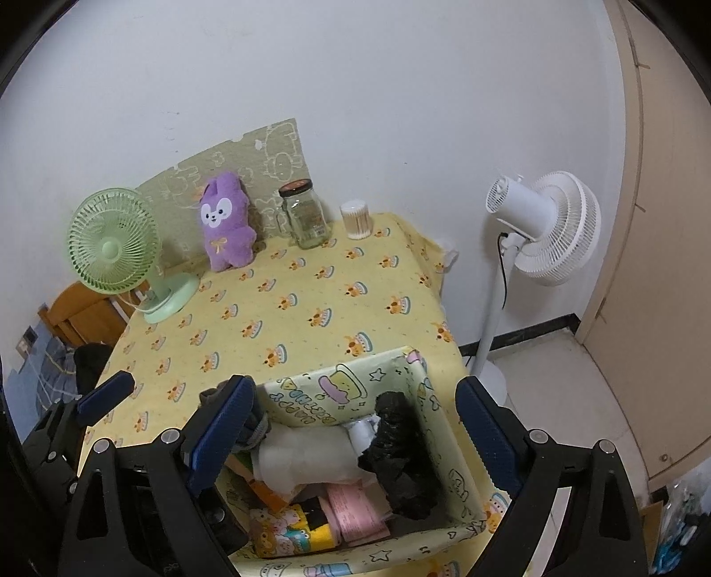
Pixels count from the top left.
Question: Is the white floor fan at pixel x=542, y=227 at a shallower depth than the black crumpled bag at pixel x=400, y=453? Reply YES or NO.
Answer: NO.

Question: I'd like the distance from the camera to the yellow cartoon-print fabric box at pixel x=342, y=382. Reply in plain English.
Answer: The yellow cartoon-print fabric box at pixel x=342, y=382 has a depth from the camera of 21.5 cm.

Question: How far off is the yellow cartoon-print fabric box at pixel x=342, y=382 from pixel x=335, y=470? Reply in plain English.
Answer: Taking depth into account, pixel x=335, y=470 and the yellow cartoon-print fabric box at pixel x=342, y=382 are 7.4 cm apart.

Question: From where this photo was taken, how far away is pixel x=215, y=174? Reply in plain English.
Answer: In camera coordinates, pixel x=215, y=174 has a depth of 54.5 cm.

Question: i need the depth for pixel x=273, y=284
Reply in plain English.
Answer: The z-distance from the camera to pixel x=273, y=284 is 50.2 cm.

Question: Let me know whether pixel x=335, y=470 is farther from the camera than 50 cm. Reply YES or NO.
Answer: NO.

